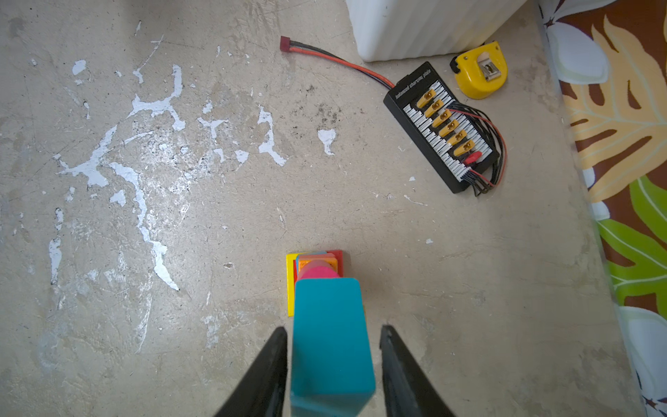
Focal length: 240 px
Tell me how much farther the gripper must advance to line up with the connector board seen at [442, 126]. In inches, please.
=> 9.0in
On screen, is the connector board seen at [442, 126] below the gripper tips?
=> no
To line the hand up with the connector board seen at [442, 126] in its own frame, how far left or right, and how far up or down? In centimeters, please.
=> right by 13.5cm / up by 4.1cm
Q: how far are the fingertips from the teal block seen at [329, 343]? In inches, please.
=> 0.2in
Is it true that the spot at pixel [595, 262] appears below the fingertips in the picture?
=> no
